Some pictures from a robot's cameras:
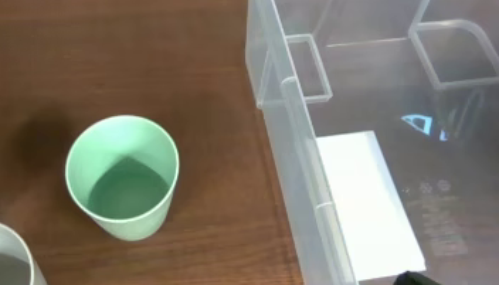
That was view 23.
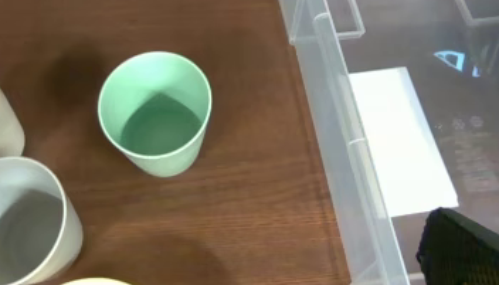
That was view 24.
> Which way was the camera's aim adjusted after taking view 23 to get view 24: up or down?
down
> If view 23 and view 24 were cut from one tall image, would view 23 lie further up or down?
up
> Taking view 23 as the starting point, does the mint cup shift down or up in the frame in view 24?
up
